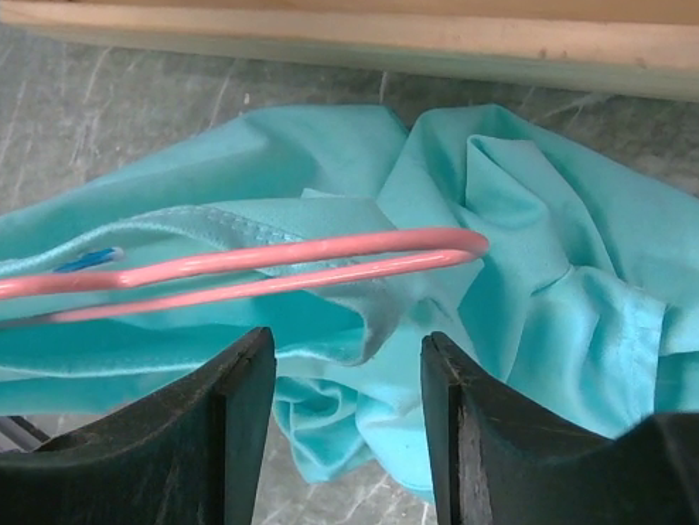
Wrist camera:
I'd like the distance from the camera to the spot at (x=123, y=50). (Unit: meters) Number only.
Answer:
0.434
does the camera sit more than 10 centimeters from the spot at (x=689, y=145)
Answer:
Yes.
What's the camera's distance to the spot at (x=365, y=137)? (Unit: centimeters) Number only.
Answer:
28.3
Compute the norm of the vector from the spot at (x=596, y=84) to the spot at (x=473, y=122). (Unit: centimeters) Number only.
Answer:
5.7
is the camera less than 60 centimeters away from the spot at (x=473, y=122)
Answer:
Yes.
